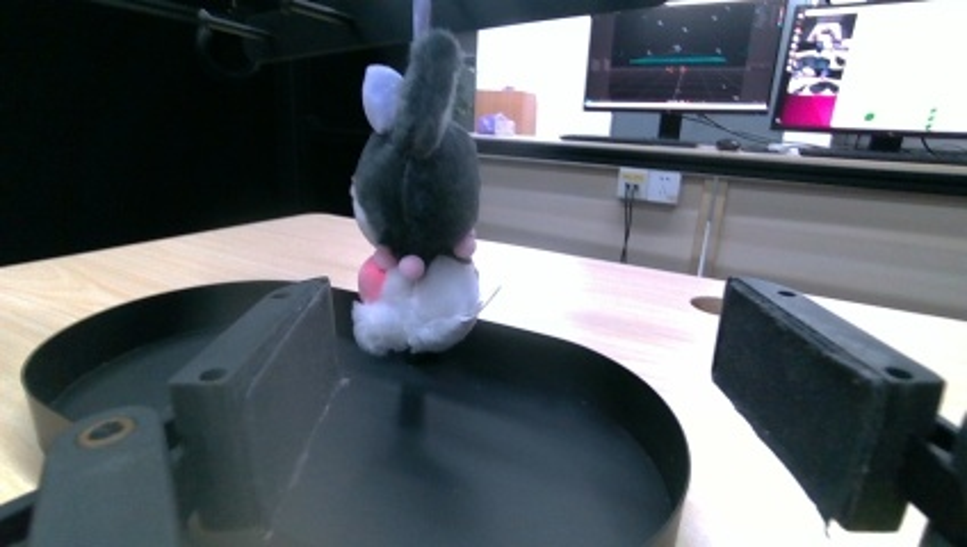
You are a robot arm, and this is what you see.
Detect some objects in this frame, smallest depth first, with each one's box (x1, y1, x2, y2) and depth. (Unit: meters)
gray and white plush toy: [351, 30, 481, 356]; 0.191 m
black round tray: [23, 280, 691, 547]; 0.218 m
black computer monitor: [771, 0, 967, 150]; 1.329 m
white wall socket: [645, 171, 682, 205]; 1.376 m
black computer monitor: [584, 0, 789, 139]; 1.615 m

